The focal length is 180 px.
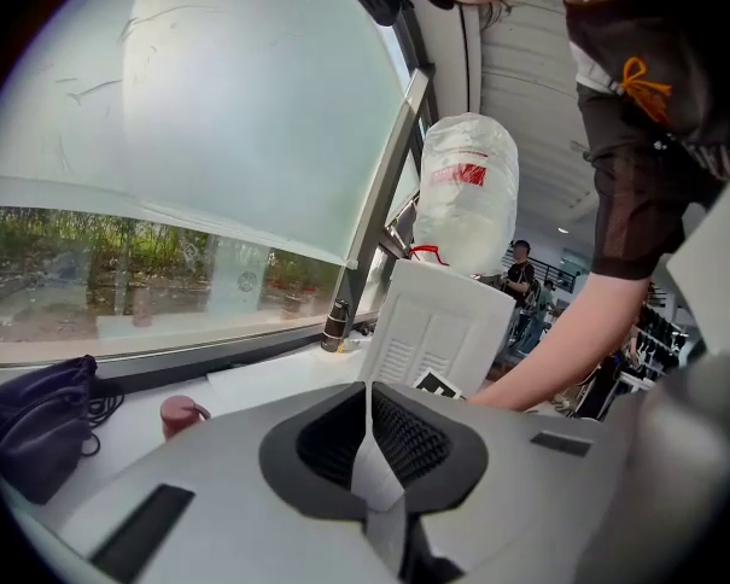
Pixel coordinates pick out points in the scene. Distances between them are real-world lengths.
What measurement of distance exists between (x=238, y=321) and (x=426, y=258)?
69.8 cm

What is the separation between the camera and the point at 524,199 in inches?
86.97

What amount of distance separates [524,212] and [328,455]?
12.814 ft

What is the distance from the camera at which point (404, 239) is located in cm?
179.3

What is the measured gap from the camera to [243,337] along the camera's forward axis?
1.892ft

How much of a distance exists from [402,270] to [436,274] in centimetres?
7.3

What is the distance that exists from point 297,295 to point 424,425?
0.892 metres

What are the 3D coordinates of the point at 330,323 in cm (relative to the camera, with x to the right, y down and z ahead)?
(-15.9, 14.6, 81.1)

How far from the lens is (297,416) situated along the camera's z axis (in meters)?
0.065

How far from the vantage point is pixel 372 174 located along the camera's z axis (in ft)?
3.096

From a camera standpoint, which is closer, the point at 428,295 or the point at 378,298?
the point at 428,295

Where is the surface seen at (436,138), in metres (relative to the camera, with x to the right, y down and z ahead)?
(0.210, -0.458, 0.425)

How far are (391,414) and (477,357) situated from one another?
0.354 m

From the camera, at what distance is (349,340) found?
98.9 centimetres

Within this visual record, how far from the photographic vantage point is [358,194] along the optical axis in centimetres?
90.9

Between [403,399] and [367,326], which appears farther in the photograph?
[367,326]

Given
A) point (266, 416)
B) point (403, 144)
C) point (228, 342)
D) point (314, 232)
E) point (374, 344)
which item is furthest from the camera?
point (403, 144)

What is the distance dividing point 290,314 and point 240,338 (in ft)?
1.054

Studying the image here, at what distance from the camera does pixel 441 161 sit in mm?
420

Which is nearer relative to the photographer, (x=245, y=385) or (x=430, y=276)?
(x=430, y=276)

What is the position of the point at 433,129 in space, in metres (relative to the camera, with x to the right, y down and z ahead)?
(0.208, -0.495, 0.426)

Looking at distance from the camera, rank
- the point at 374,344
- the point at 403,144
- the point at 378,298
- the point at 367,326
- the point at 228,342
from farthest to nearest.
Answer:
the point at 378,298
the point at 367,326
the point at 403,144
the point at 228,342
the point at 374,344

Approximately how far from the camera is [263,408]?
0.229 feet
